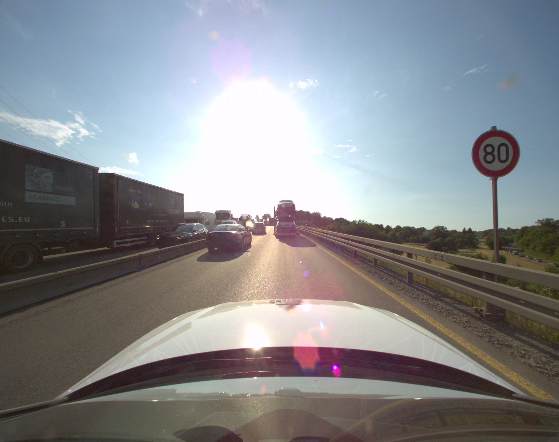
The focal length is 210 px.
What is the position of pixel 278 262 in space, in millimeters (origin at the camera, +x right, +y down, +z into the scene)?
(-194, 1570, 7702)

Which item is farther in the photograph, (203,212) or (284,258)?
(203,212)

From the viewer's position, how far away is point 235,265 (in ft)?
24.3

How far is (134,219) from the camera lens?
461 inches

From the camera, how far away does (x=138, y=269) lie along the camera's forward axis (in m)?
6.72

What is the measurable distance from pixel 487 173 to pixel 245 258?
7.62 m

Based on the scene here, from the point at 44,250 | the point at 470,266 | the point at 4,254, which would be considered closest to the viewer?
the point at 4,254

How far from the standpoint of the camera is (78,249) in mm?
9660

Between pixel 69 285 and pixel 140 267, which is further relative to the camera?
pixel 140 267

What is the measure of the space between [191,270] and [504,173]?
7.56 meters

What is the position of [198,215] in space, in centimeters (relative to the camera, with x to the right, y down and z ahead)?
(-893, -42, 2187)

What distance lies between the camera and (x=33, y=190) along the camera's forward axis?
6947 millimetres

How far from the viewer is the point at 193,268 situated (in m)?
6.95

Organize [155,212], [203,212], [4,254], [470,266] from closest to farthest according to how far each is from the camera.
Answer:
1. [4,254]
2. [155,212]
3. [203,212]
4. [470,266]

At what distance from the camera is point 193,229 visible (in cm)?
1418

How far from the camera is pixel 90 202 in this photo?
8985mm

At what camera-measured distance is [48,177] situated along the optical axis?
292 inches

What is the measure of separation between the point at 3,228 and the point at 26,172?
1880 millimetres

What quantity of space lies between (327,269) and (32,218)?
9801 millimetres

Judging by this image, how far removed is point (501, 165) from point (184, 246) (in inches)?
431

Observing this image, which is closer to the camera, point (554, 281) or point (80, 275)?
point (80, 275)

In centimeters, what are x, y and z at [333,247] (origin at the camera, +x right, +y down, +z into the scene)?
(287, 159, 1209)

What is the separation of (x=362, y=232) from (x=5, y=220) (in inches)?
3036
